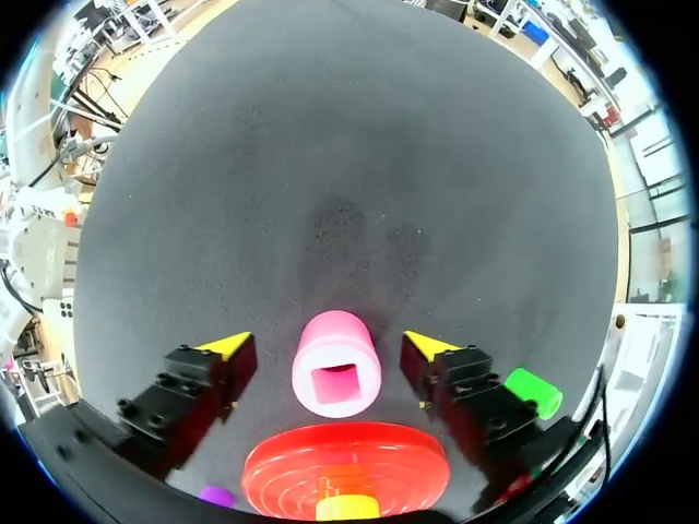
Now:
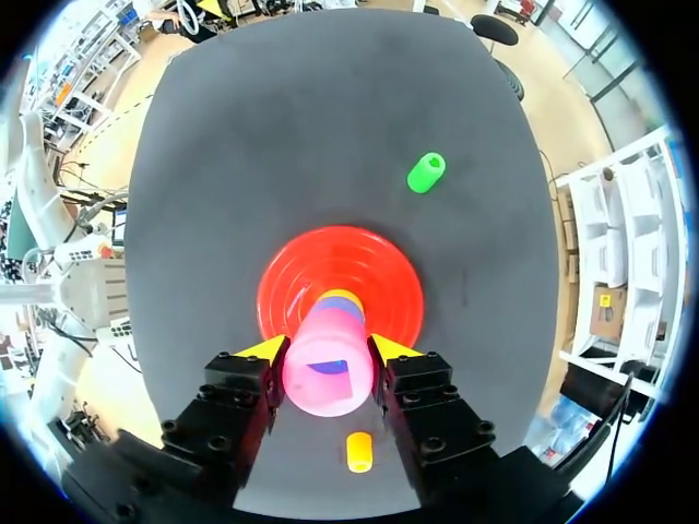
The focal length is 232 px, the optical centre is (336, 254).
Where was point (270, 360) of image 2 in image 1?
on the gripper
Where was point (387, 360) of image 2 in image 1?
on the gripper
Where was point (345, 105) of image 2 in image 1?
[501, 221]
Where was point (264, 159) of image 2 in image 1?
[331, 263]
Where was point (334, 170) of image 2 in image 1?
hidden
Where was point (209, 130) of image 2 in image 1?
[244, 124]
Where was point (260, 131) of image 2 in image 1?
[343, 188]
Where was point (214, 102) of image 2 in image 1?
[278, 72]
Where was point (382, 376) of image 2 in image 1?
on the gripper
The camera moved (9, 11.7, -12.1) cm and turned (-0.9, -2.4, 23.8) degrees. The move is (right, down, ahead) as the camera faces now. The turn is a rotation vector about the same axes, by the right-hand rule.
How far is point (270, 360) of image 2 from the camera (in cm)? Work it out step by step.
In image 1: it moves with the camera, so can't triangulate
Depth ≈ 8.3 cm
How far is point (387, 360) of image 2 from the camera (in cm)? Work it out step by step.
In image 1: it moves with the camera, so can't triangulate
Depth ≈ 8.3 cm
